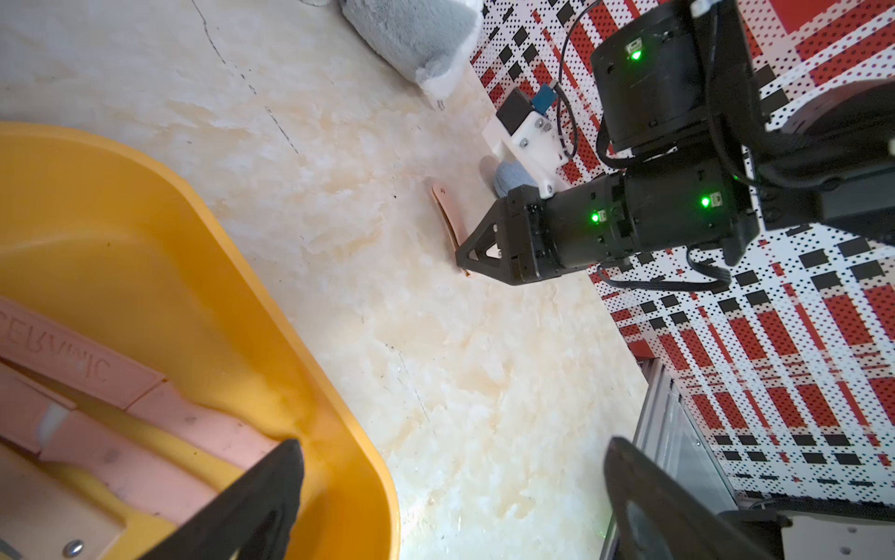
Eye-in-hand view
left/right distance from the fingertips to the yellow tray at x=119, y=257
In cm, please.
From here, 18.1 centimeters left.
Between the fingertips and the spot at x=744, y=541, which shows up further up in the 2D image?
In the 2D image, the fingertips appear further up.
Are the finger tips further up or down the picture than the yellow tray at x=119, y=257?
In the picture, the finger tips appear further down.
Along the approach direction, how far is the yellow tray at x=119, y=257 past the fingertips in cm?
9.5 centimeters along the approach axis.
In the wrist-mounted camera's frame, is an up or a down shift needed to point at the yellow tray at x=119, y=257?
Needs to go up.
